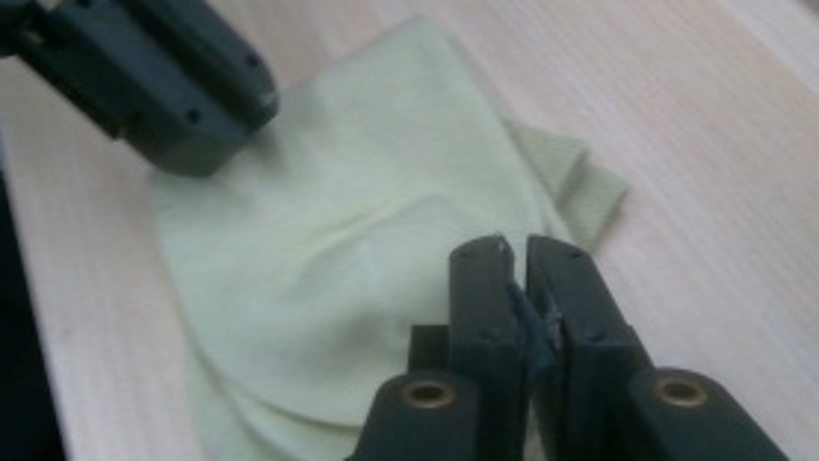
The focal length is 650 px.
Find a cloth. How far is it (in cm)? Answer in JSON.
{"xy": [388, 172], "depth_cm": 15.1}
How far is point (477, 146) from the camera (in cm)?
14.5
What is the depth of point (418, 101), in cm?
16.0
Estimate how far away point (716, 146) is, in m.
0.155
